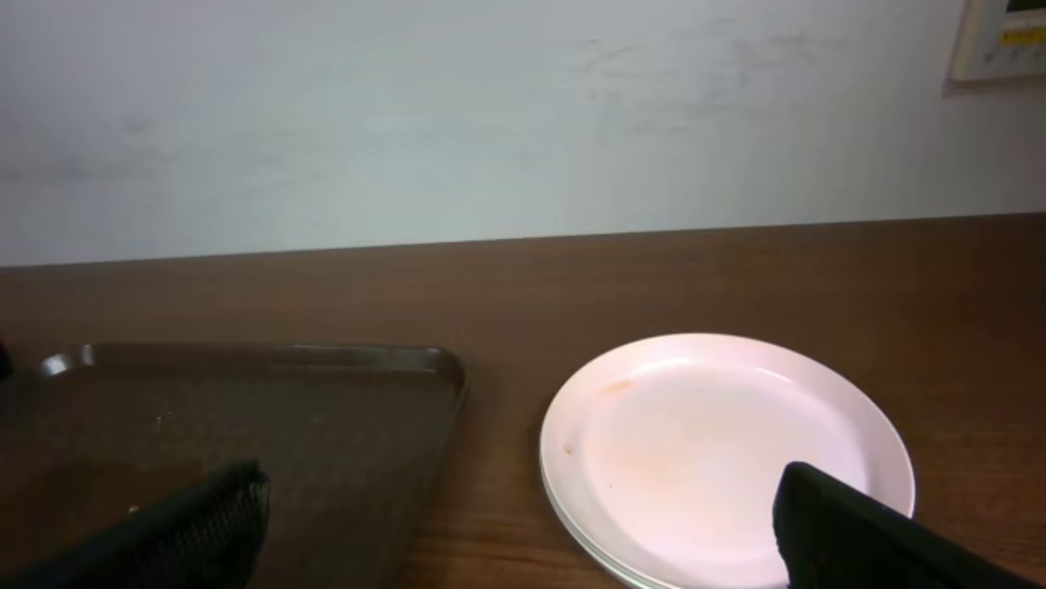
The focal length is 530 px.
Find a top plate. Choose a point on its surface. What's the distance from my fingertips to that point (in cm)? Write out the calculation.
Where the fingertips would meet: pixel (517, 487), depth ≈ 9.5 cm
Top plate: pixel (728, 450), depth ≈ 31.2 cm
Ahead = object depth - fingertip depth = 31.2 - 9.5 = 21.7 cm
Right of the fingertips ≈ 12.4 cm
Down from the fingertips ≈ 5.9 cm
Distance = √(ahead² + right² + down²) = √(21.7² + 12.4² + 5.9²) = 25.7 cm
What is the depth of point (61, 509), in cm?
32.9
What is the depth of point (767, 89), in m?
0.52
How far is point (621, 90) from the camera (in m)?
0.54
